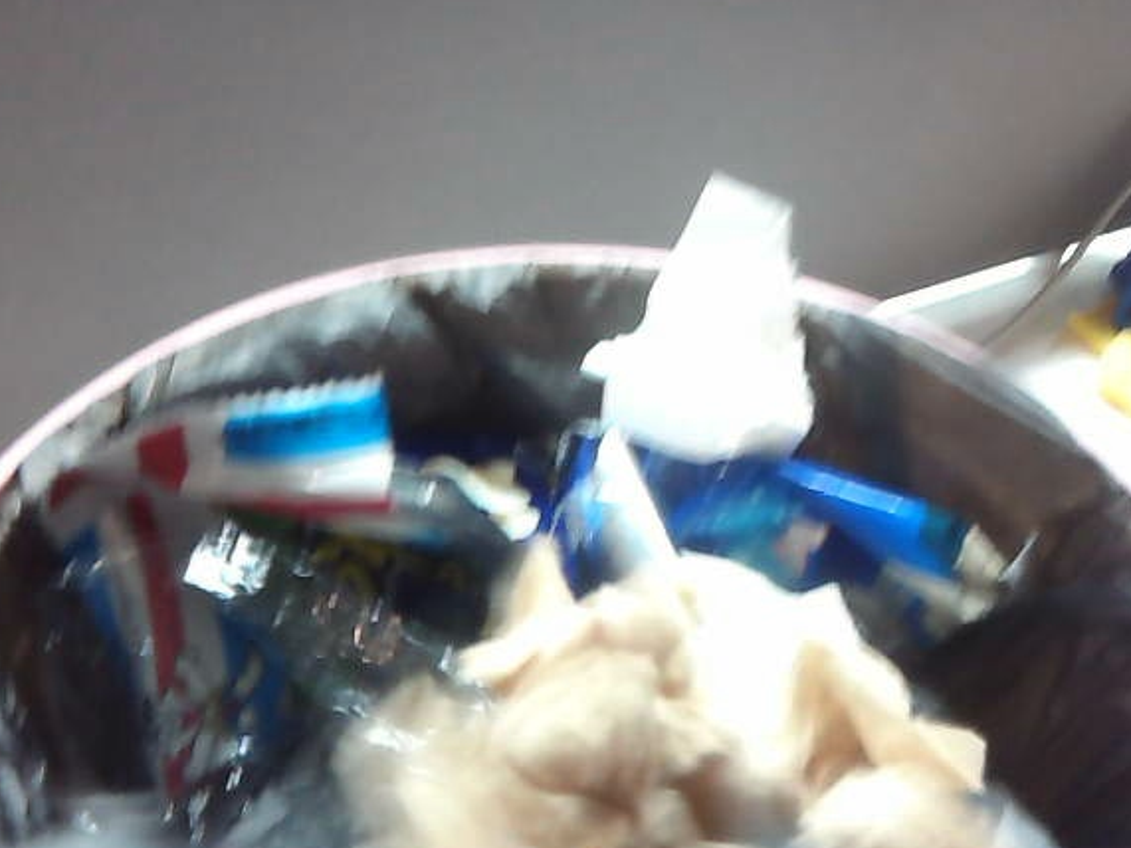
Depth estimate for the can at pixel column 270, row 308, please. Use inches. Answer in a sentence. From where the picture was taken, the can at pixel column 270, row 308 is about 9.1 in away.
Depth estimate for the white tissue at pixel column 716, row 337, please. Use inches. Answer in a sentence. From where the picture was taken, the white tissue at pixel column 716, row 337 is about 9.2 in away.
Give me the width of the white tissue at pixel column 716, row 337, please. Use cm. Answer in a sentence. Edge to edge, the white tissue at pixel column 716, row 337 spans 5.0 cm.
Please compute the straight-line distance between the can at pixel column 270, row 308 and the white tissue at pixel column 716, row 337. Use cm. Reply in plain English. Straight-line distance, the can at pixel column 270, row 308 to the white tissue at pixel column 716, row 337: 11.5 cm.
